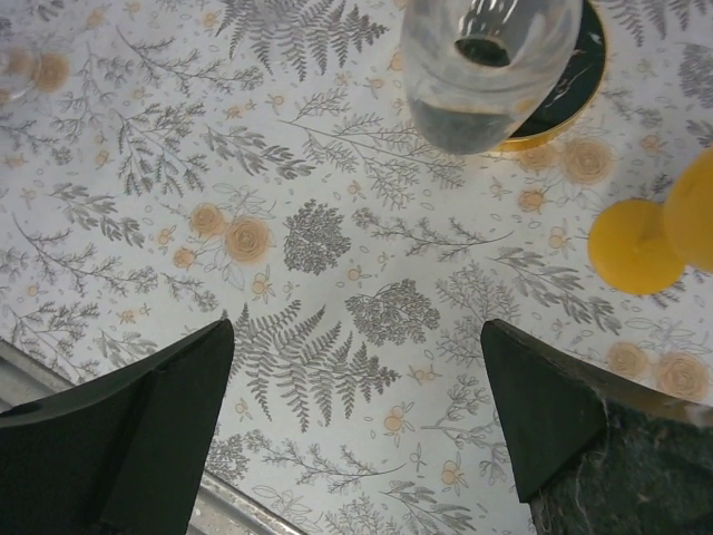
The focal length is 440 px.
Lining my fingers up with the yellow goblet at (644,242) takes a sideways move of 0.222 m right.
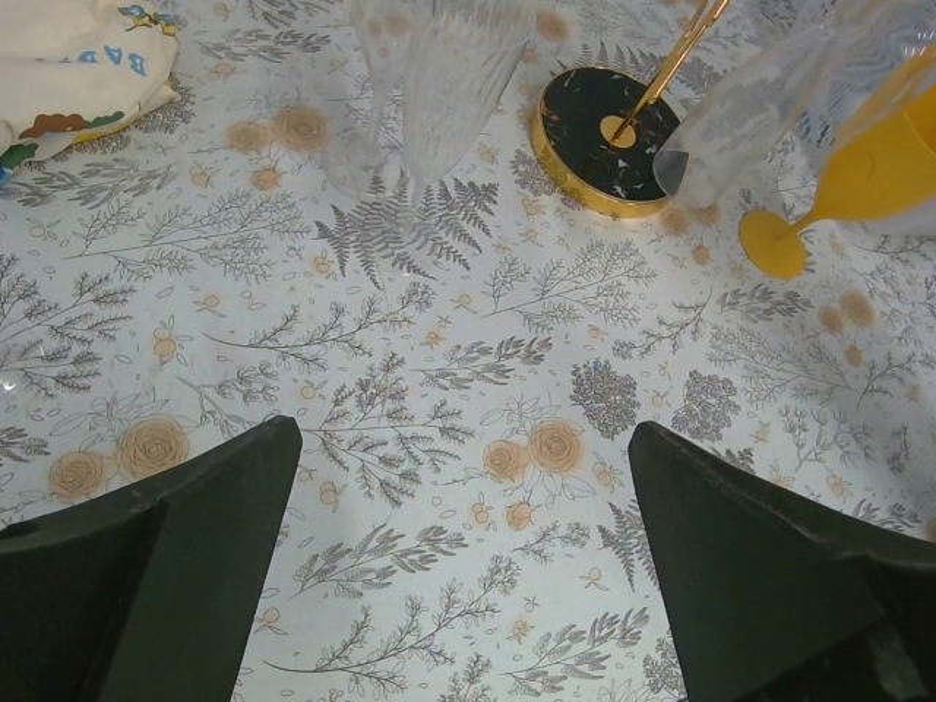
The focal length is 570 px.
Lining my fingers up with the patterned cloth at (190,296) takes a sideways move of 0.182 m left.
